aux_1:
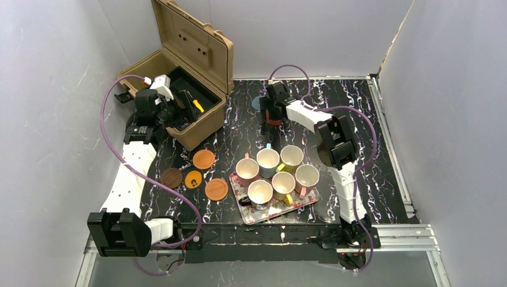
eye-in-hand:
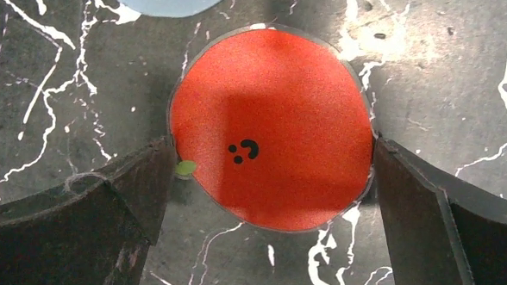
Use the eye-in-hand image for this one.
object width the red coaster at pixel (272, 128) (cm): 7.7
